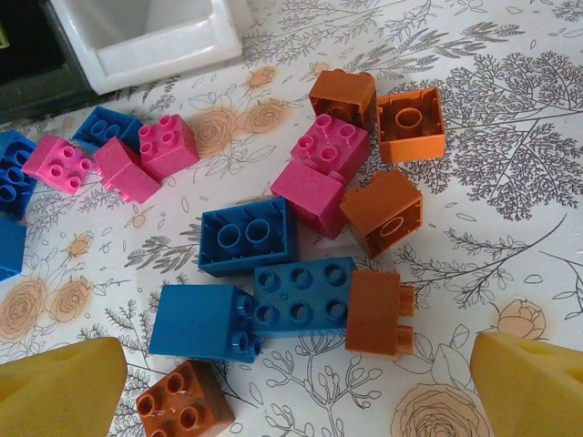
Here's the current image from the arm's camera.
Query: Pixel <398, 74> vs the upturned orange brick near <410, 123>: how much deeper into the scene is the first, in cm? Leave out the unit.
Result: 4
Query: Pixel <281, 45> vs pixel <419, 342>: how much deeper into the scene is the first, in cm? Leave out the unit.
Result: 11
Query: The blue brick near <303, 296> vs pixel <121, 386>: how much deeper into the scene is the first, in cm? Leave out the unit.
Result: 7
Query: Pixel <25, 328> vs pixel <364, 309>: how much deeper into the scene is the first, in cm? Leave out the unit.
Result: 9
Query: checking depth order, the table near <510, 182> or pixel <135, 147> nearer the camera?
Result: table near <510, 182>
